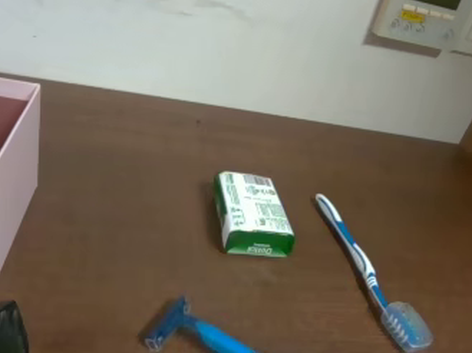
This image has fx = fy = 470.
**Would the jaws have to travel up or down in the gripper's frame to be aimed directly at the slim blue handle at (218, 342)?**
Down

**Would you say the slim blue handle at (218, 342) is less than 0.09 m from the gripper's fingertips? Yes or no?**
No

